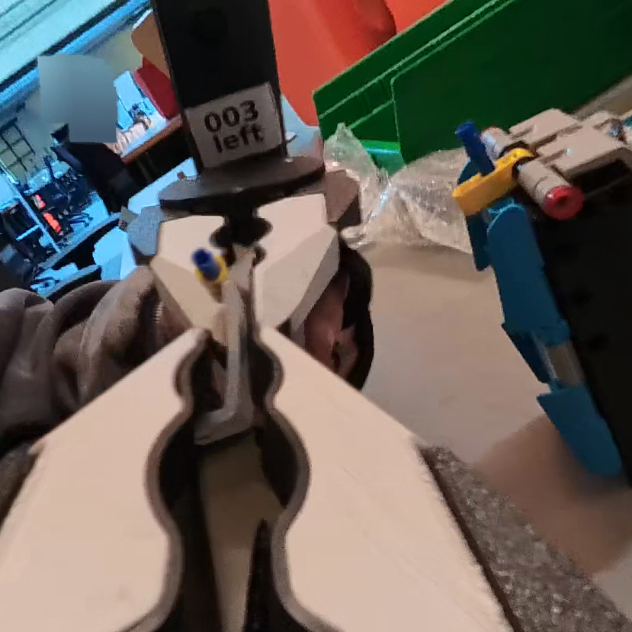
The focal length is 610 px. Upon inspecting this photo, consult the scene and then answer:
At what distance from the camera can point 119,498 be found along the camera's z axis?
0.080m

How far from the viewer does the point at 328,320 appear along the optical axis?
24.5 cm

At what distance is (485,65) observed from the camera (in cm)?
51.3

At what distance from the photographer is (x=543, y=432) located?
25.7cm

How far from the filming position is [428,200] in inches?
17.16

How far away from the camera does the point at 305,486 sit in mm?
87

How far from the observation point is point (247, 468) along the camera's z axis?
1.089 feet

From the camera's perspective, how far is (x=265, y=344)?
0.403 ft
